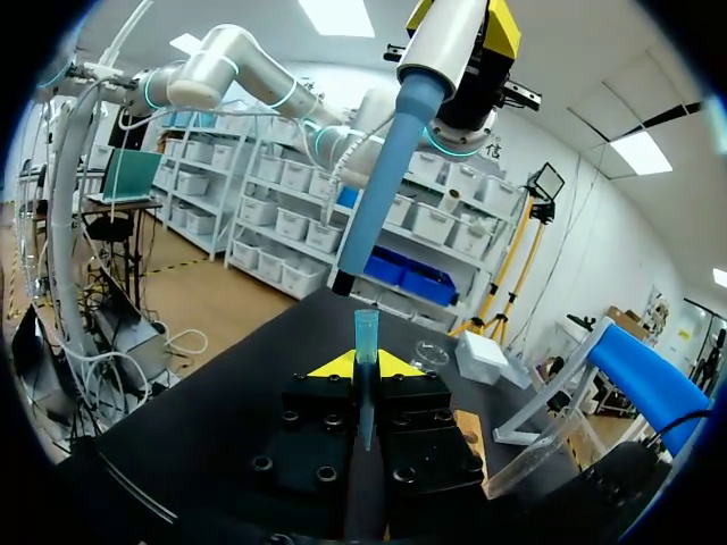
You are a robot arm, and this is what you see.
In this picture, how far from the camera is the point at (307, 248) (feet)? 6.5 feet
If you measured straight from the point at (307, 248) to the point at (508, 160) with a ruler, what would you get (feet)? 7.0 feet
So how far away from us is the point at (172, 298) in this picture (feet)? 4.4 feet
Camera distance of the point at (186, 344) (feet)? 3.5 feet
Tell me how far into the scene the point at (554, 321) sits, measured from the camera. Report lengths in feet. 6.8 feet
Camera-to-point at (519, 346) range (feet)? 7.2 feet
